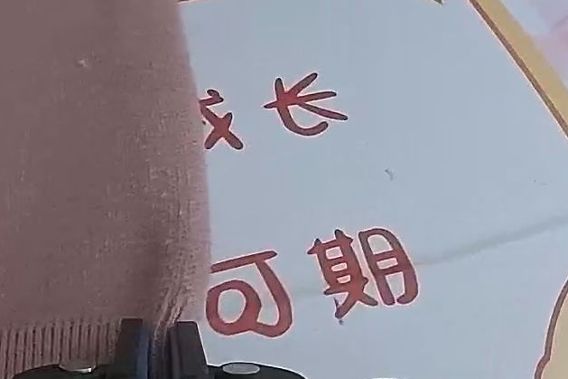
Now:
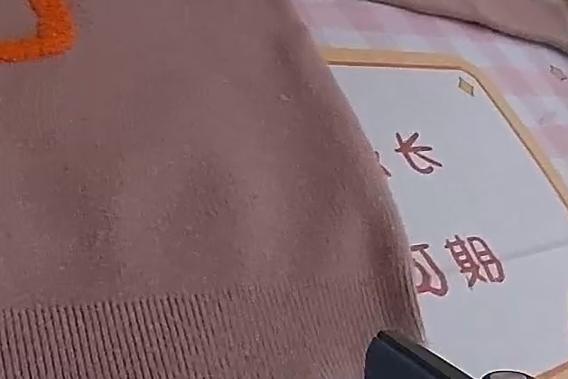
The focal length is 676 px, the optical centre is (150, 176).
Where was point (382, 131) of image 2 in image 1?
[254, 80]
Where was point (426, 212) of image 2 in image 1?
[292, 197]
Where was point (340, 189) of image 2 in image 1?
[118, 185]
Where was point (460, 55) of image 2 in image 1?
out of view
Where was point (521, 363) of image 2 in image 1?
out of view
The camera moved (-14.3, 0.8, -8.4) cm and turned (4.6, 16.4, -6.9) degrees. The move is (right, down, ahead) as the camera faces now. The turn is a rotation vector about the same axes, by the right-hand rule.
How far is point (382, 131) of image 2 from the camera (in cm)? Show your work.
Match in image 1: (254, 80)
Lens distortion: too large to triangulate
Estimated depth ≈ 31.9 cm
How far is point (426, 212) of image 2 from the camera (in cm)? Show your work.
Match in image 1: (292, 197)
Lens distortion: too large to triangulate
Estimated depth ≈ 28.8 cm
